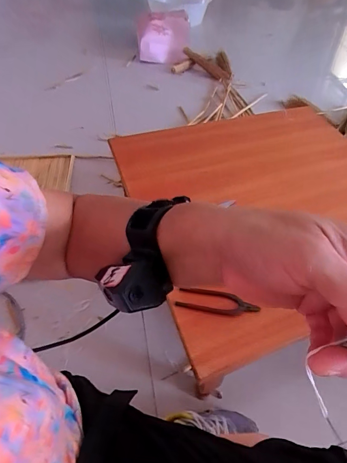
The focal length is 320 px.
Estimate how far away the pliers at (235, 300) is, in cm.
61.7
